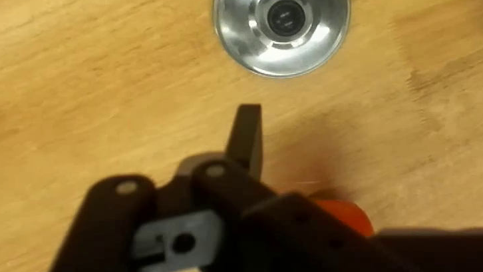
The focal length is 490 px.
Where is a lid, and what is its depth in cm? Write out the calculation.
Position in the image: (241, 13)
Endpoints: (213, 10), (350, 10)
Size in the image = 350 - 213 = 137 px
Real size ≈ 9.6 cm
Distance = focal length × real size / size in the image = 490 × 9.6 / 137 = 34.3 cm
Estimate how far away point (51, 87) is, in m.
0.344
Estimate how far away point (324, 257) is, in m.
0.081
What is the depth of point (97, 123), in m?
0.357
